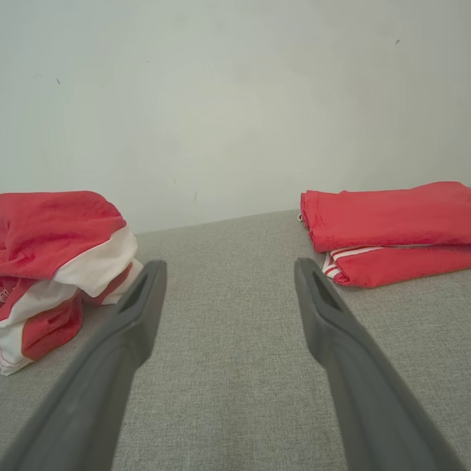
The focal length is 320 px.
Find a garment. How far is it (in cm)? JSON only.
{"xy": [59, 263], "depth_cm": 23.7}
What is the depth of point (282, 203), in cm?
63.2
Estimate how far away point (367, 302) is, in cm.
26.2
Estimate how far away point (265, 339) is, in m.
0.246
